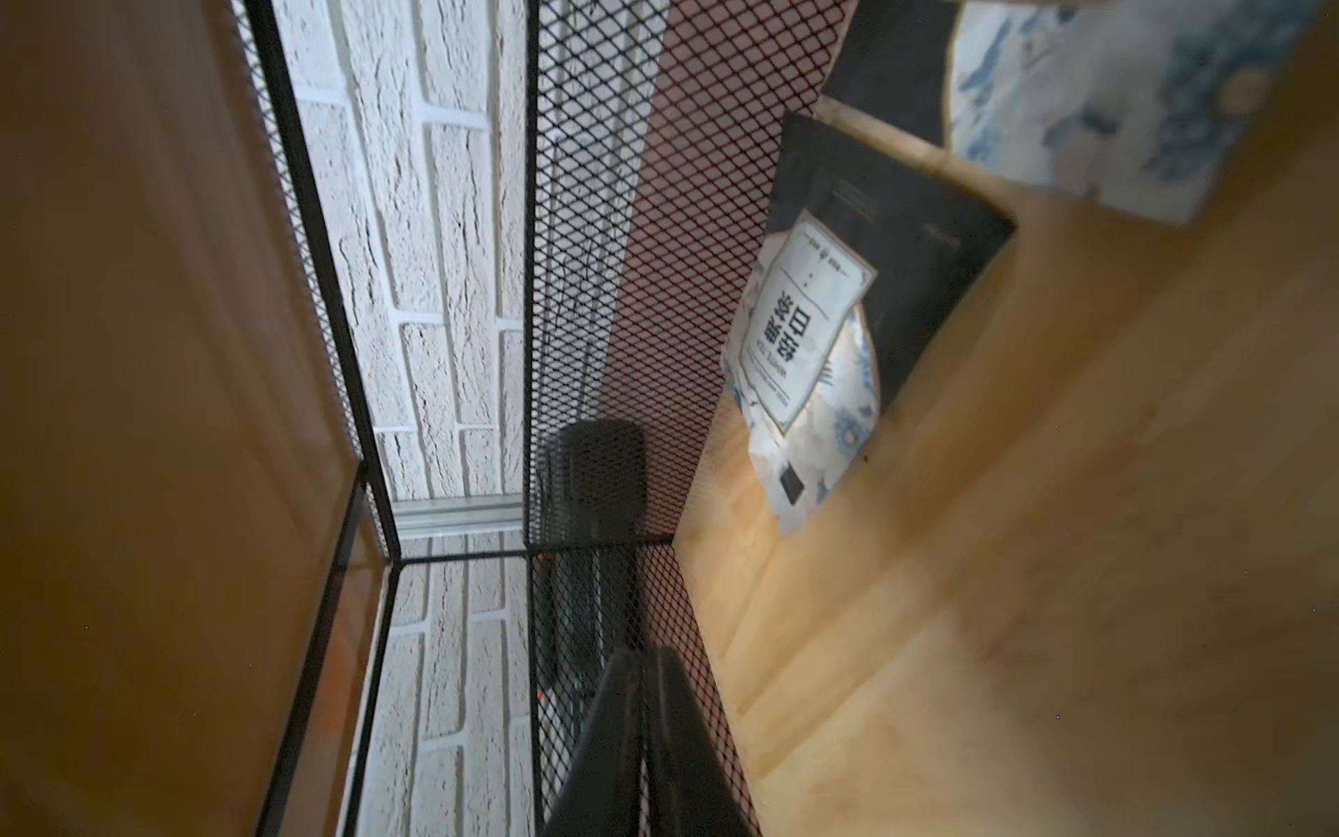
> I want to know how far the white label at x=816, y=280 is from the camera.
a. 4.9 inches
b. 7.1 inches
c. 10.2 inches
a. 4.9 inches
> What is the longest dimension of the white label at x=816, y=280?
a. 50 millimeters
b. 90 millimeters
a. 50 millimeters
